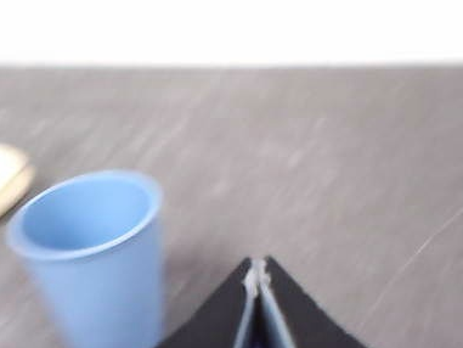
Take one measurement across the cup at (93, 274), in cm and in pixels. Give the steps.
Physical size ≈ 7.7 cm
Edge pixels: (45, 303), (161, 236)
Size in the image = √((161 - 45)² + (303 - 236)²) = 134 px
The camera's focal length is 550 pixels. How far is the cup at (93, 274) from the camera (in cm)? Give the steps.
Distance = focal length · physical size / size in the image = 550 · 7.7 / 134 = 31.6 cm
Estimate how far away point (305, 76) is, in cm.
74.5
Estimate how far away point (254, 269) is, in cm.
12.4
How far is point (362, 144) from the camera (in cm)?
57.4
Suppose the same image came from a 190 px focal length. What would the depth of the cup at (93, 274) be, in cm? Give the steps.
Distance = focal length · physical size / size in the image = 190 · 7.7 / 134 = 10.9 cm
